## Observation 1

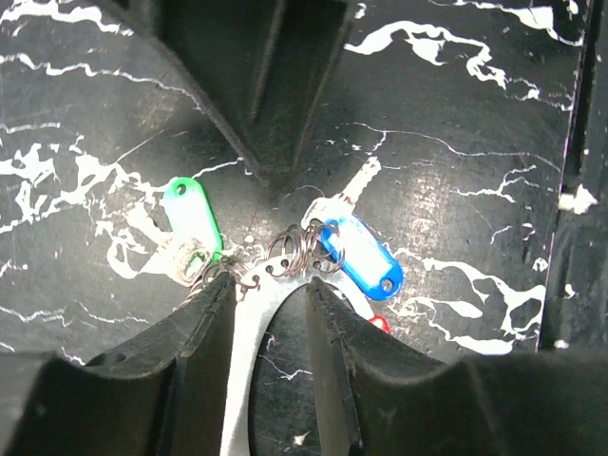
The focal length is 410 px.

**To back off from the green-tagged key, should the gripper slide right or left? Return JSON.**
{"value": "right"}

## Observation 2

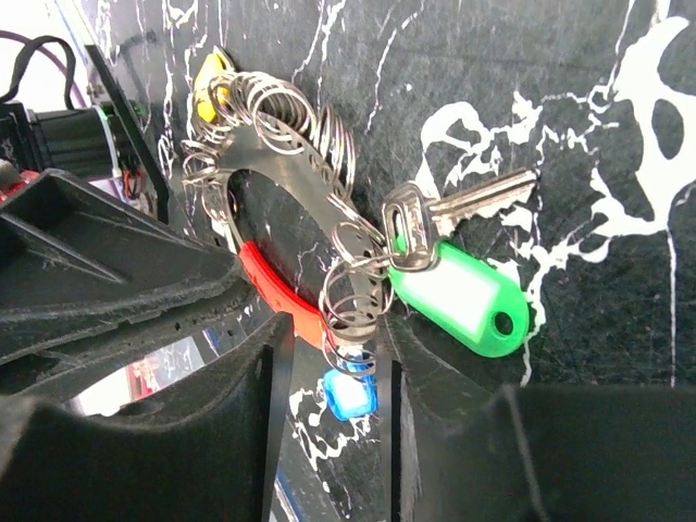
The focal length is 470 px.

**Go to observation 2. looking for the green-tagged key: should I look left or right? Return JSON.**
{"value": "right"}

